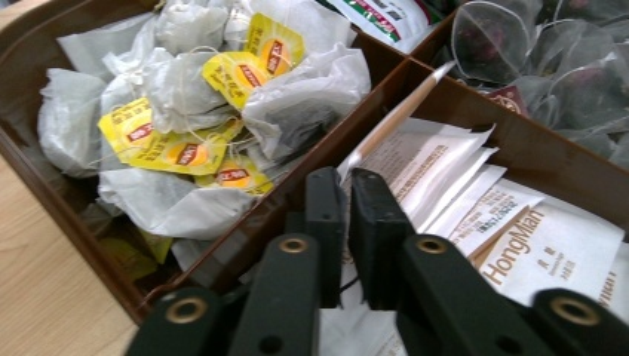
Compared with the yellow teabag tags seen at column 181, row 152, is the white sachet seen at column 545, row 252 farther from the camera? No
Could you tell me how far apart the yellow teabag tags seen at column 181, row 152 and the white sachet seen at column 545, row 252 really are? (in m) Reply in plain English. That's roughly 0.134 metres.
What's the straight distance from pixel column 318, row 77 over to pixel column 165, row 272? (in m) Reply in plain English. ~0.097 metres
Give an estimate of the distance between pixel column 31, row 80 and pixel column 565, row 107. (in m) Reply in plain English. Estimated: 0.220 metres.
